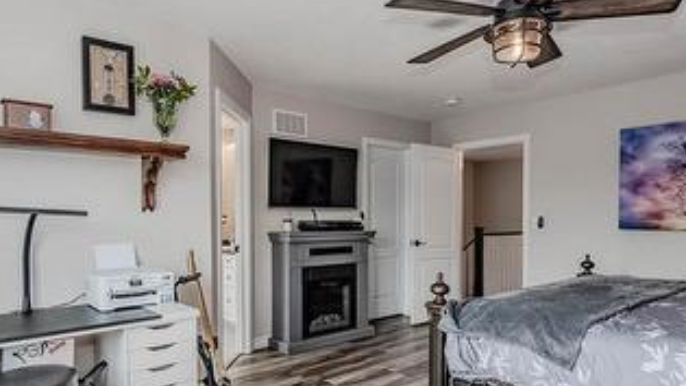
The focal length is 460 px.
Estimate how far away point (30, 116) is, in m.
2.33
